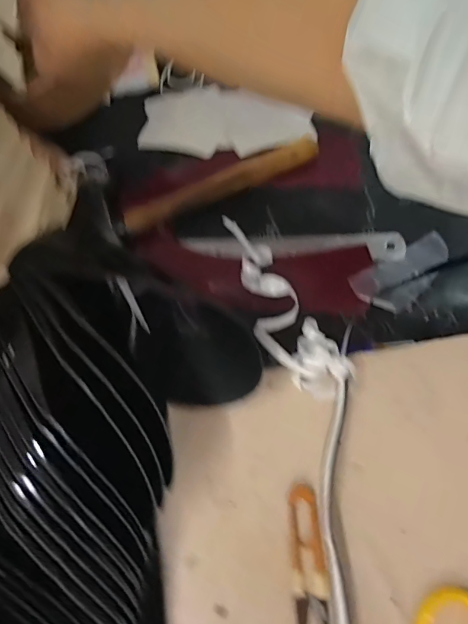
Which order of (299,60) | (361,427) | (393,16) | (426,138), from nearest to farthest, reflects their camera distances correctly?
(393,16)
(426,138)
(299,60)
(361,427)

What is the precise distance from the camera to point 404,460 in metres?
0.327

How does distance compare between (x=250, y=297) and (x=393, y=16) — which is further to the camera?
(x=250, y=297)

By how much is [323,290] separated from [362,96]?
0.200 metres

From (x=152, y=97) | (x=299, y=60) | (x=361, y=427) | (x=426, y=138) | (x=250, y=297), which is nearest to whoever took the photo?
(x=426, y=138)

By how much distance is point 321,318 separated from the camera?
396 millimetres

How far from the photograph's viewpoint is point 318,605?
0.991 ft

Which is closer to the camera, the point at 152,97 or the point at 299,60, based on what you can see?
the point at 299,60

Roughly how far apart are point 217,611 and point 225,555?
0.037 meters

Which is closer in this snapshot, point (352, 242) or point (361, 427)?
point (361, 427)

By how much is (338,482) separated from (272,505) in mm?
53

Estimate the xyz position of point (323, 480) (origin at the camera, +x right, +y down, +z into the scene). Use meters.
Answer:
(0.068, 0.129, 0.325)

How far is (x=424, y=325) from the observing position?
0.378 metres

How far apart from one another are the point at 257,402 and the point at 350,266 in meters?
0.160

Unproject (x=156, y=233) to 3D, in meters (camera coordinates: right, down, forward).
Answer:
(-0.077, -0.079, 0.425)

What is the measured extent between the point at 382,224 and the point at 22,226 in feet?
1.110

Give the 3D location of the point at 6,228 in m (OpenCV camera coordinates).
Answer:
(-0.201, -0.074, 0.377)

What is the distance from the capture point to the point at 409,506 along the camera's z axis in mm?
317

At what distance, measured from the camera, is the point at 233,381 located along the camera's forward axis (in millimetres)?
337

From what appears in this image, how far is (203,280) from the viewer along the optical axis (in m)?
0.404

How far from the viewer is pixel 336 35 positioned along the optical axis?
0.258 m

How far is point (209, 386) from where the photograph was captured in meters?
0.342

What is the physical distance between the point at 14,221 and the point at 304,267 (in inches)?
10.56
